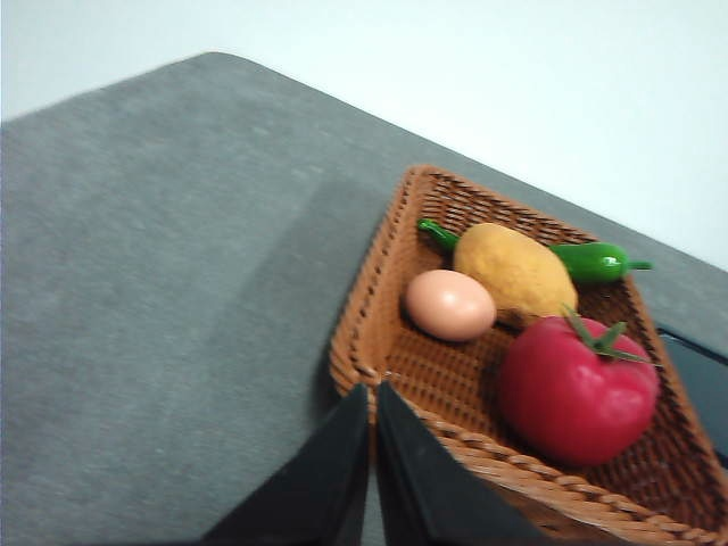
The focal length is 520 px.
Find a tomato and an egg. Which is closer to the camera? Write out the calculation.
Tomato: at (576, 389), depth ≈ 24.5 cm
Egg: at (449, 304), depth ≈ 31.1 cm
Compare the depths: 24.5 < 31.1
Closer to the camera: tomato
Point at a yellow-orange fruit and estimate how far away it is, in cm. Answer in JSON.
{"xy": [515, 273], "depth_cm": 34.2}
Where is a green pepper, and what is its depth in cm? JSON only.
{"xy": [590, 263], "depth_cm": 39.2}
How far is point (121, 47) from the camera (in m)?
0.690
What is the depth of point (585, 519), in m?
0.198
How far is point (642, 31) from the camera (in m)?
0.607
